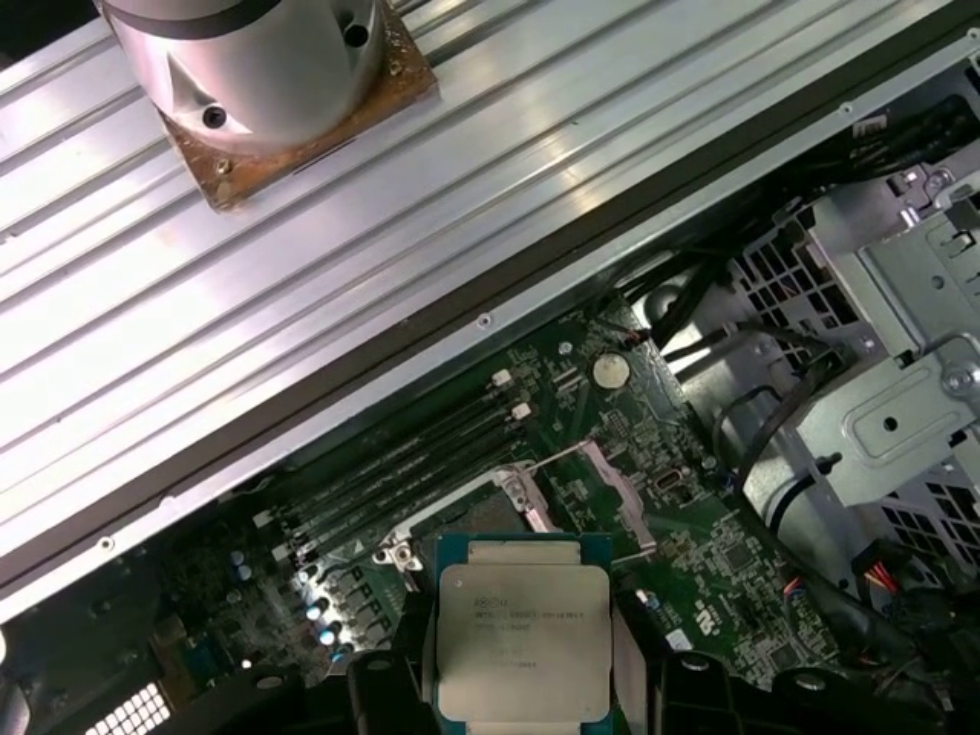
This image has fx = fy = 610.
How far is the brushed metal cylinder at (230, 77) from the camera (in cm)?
32.9
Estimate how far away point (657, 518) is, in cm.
33.3
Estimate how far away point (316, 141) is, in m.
0.361
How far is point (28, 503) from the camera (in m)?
0.354
